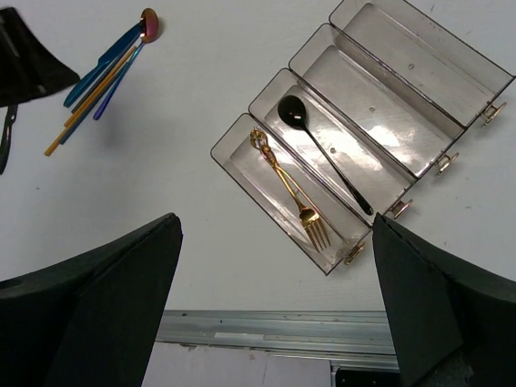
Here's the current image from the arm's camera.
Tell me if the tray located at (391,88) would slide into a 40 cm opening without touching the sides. yes
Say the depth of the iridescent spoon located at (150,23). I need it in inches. 22.7 in
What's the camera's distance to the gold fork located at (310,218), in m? 0.498 m
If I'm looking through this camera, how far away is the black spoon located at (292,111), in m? 0.522 m
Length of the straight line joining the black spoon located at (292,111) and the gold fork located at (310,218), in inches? 6.2 in
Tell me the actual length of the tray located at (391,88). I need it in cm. 35.1 cm
